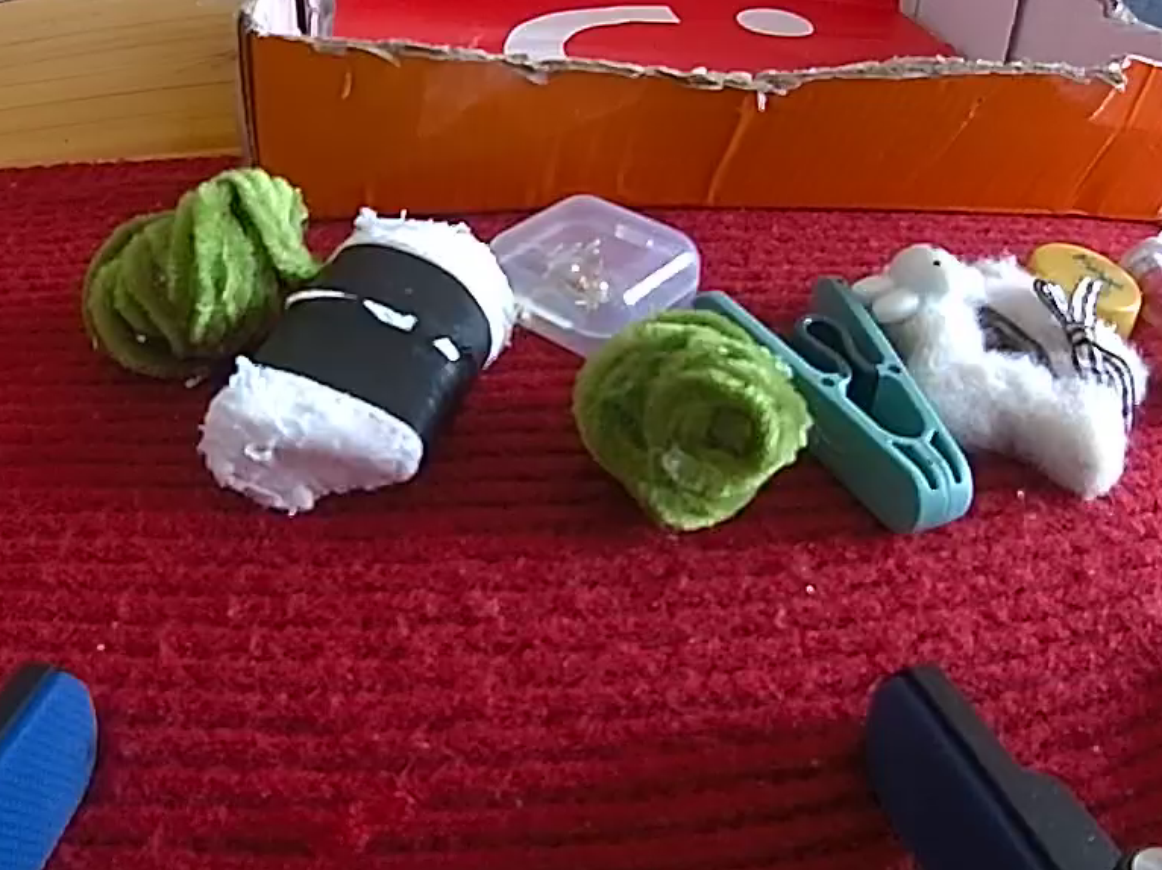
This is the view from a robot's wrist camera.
Prompt: If the green yarn ball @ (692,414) started tipping sideways toward the teal clip, which side of the green yarn ball, left or right as the camera sees it, would need a brace?
Response: right

Prompt: If a scanner read the photo column by column starting from the left, which would it reach first: the green yarn ball or the teal clip?
Response: the green yarn ball

